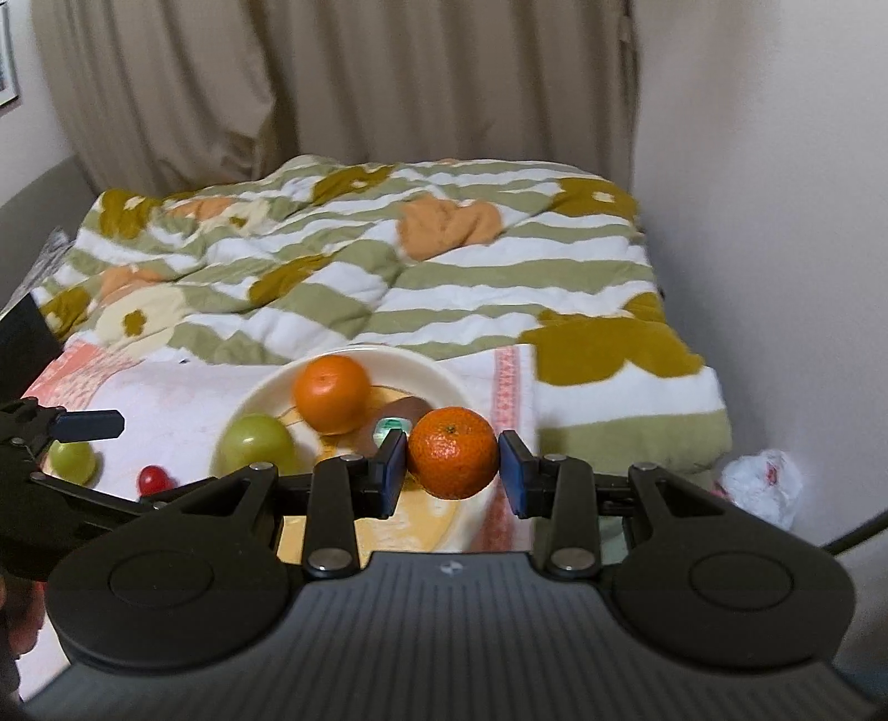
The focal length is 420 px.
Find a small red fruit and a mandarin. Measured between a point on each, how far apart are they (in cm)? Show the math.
Small red fruit: at (153, 480), depth ≈ 25.1 cm
Mandarin: at (454, 452), depth ≈ 12.3 cm
Offset across the image ≈ 24.6 cm
Depth offset = 25.1 - 12.3 = 12.8 cm
Straight-line distance = √(offset across the image² + depth offset²) = √(24.6² + 12.8²) = 27.7 cm
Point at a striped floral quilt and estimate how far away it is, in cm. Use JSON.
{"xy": [389, 278], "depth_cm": 76.0}
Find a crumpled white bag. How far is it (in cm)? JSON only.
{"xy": [763, 486], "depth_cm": 45.6}
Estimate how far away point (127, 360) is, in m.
0.43
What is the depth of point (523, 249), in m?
0.78
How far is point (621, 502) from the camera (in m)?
0.09
